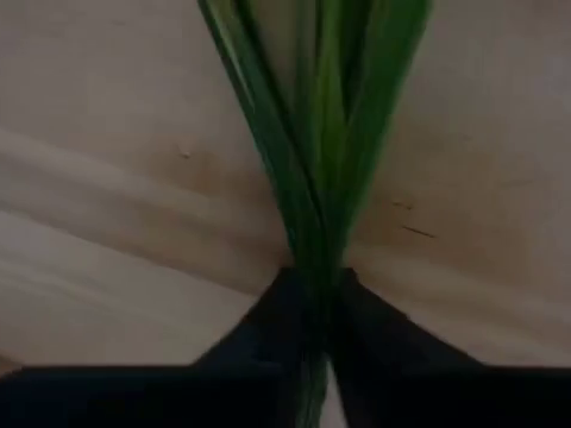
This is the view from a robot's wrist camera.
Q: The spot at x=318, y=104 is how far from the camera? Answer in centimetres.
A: 9.6cm
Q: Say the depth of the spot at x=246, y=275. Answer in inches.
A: 4.3in
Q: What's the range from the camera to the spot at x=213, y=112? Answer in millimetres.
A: 98mm
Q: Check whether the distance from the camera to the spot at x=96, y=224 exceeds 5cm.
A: Yes
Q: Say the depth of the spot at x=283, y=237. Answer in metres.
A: 0.107m
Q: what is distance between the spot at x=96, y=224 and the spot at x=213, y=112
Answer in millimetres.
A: 47mm
